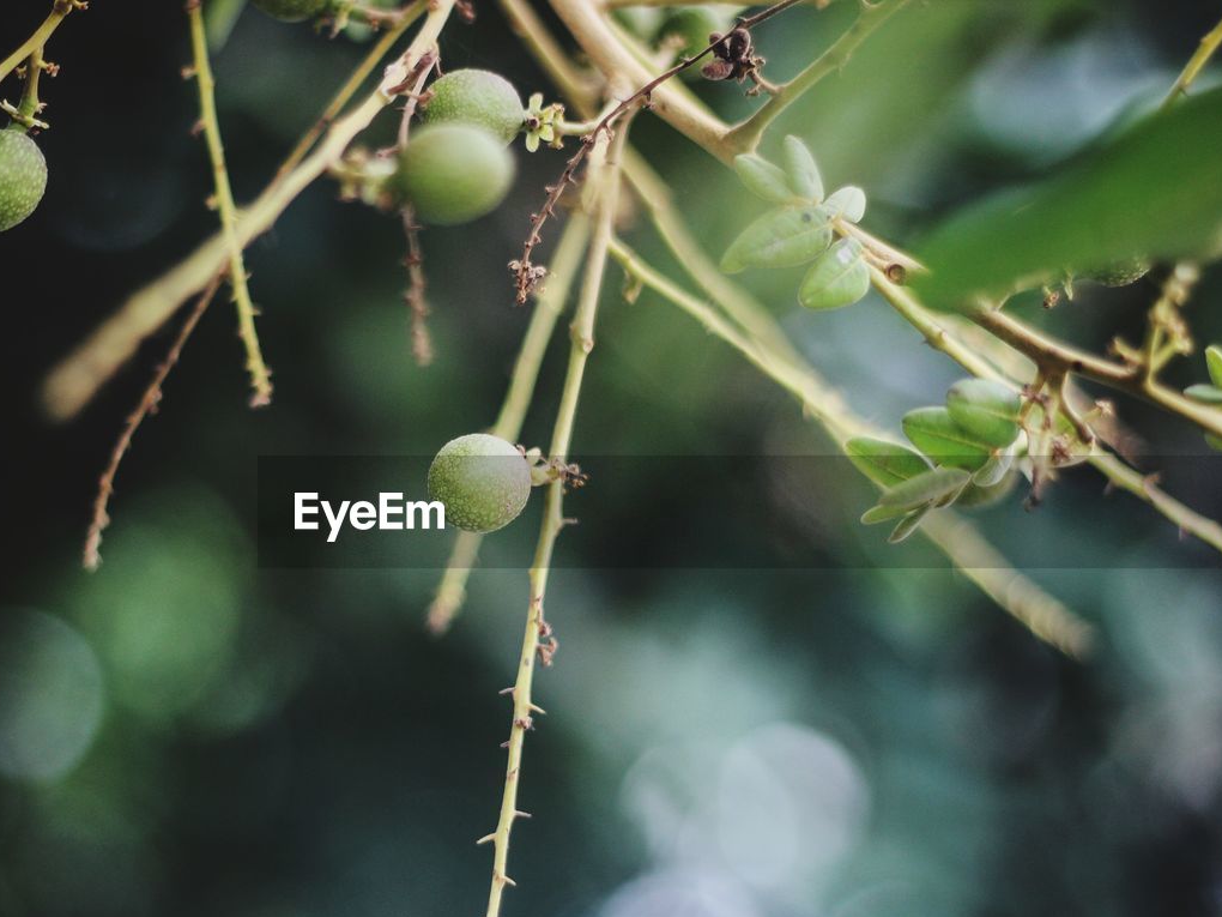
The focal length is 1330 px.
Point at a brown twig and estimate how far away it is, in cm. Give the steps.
Pixel: (135, 424)
Edge pixels: (83, 565), (218, 273)
Apparent span = √((218 - 83)² + (565 - 273)²) = 322 px
Actual span ≈ 3.8 cm
Distance from the camera = focal length · actual span / apparent span = 1330 · 3.8 / 322 = 15.7 cm
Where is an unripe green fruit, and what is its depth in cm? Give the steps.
Pixel: (453, 173)
Edge pixels: (394, 179), (513, 166)
Apparent span = √((513 - 394)² + (179 - 166)²) = 120 px
Actual span ≈ 1.2 cm
Distance from the camera = focal length · actual span / apparent span = 1330 · 1.2 / 120 = 13.3 cm
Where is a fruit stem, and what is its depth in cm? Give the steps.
Pixel: (514, 404)
Edge pixels: (437, 634), (581, 213)
Apparent span = √((581 - 437)² + (634 - 213)²) = 445 px
Actual span ≈ 7.1 cm
Distance from the camera = focal length · actual span / apparent span = 1330 · 7.1 / 445 = 21.2 cm
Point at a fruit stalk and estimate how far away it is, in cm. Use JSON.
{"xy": [552, 524], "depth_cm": 15.4}
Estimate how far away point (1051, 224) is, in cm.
10.8
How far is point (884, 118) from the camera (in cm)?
24.8
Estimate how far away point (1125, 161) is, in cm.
10.7
